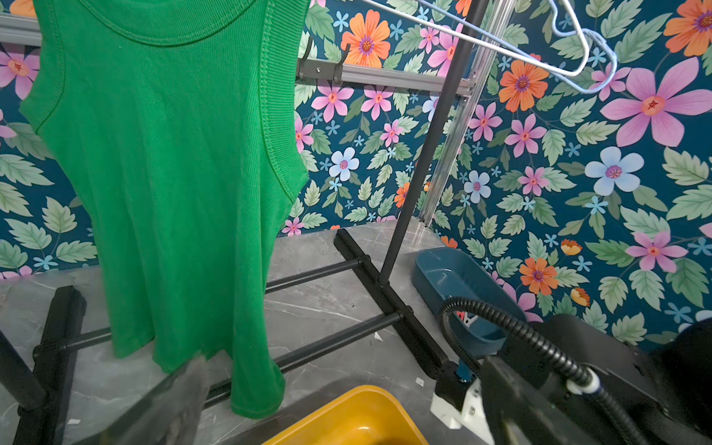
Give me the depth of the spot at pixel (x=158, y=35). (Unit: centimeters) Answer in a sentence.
In camera coordinates, the spot at pixel (x=158, y=35) has a depth of 20.1 cm.
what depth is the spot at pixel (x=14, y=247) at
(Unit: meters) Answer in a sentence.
The range from the camera to the spot at pixel (x=14, y=247) is 0.486 m.
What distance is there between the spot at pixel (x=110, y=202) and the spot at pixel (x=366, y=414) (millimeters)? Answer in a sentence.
As the crow flies, the spot at pixel (x=110, y=202) to the spot at pixel (x=366, y=414) is 427 mm.
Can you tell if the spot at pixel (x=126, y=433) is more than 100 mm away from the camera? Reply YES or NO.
NO
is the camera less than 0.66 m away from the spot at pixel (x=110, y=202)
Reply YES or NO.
YES
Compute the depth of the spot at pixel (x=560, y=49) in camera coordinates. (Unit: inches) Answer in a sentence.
From the lens, the spot at pixel (x=560, y=49) is about 23.7 in away.
